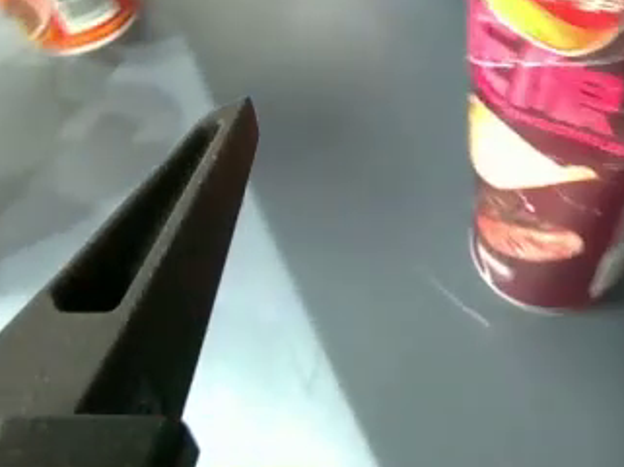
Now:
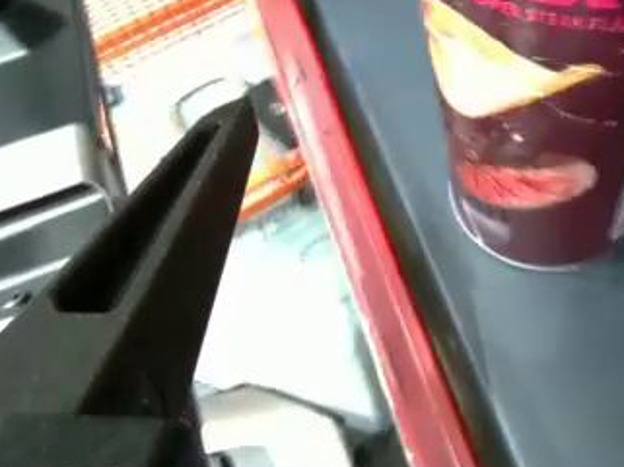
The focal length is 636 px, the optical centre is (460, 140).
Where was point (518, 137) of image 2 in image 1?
moved
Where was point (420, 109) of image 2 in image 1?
hidden
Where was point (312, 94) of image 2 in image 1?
out of view
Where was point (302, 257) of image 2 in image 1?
hidden
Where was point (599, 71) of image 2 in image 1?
moved
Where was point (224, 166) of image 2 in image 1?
on the gripper
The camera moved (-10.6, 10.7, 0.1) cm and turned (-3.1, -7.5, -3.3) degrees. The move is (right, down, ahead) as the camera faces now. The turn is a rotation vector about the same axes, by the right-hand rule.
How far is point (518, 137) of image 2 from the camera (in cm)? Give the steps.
In image 1: it moved, so can't triangulate
Depth ≈ 14.9 cm
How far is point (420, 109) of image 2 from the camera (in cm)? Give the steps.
In image 1: hidden, so can't triangulate
Depth ≈ 24.5 cm
